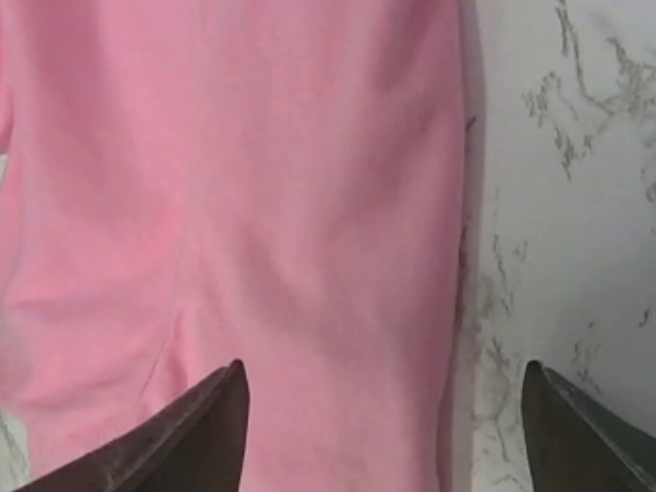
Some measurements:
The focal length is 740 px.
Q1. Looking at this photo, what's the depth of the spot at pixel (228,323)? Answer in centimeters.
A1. approx. 20.2cm

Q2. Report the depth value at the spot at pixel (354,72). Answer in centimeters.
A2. approx. 16.0cm

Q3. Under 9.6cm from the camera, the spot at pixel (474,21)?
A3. no

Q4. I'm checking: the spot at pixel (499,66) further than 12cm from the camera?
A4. yes

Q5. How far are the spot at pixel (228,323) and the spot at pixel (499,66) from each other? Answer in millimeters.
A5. approx. 99mm

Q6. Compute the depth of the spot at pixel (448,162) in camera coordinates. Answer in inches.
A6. approx. 6.2in

